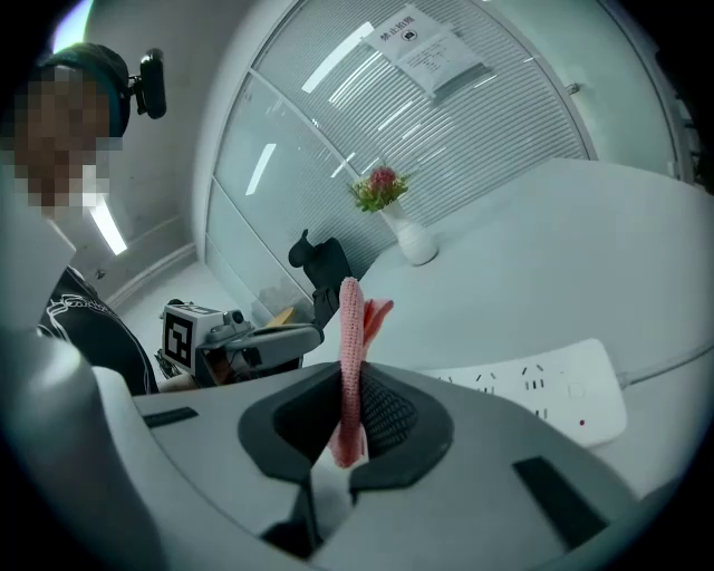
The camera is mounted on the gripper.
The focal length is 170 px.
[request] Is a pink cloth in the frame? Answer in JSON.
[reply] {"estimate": true}
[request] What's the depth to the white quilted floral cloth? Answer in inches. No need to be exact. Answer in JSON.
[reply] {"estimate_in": null}
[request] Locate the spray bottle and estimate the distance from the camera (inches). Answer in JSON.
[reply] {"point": null, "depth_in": null}
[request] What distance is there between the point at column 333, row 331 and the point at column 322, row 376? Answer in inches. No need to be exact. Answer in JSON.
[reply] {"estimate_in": 18}
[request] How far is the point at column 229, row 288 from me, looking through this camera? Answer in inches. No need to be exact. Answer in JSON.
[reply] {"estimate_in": 111}
